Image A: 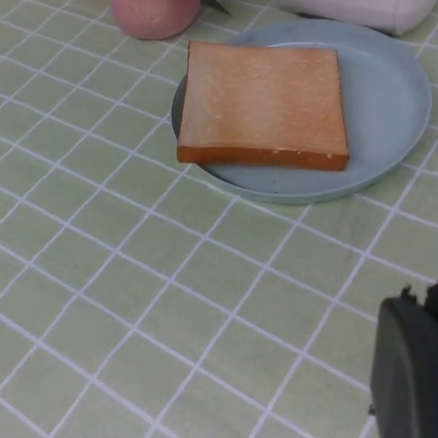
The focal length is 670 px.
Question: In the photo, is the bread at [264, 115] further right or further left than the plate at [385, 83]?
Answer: left

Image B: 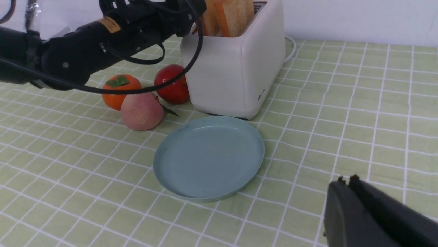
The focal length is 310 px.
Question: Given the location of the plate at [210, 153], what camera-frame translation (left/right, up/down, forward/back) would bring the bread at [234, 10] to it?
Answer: left 1.6 in; down 9.2 in; forward 1.3 in

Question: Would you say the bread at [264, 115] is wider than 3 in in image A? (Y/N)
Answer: Y

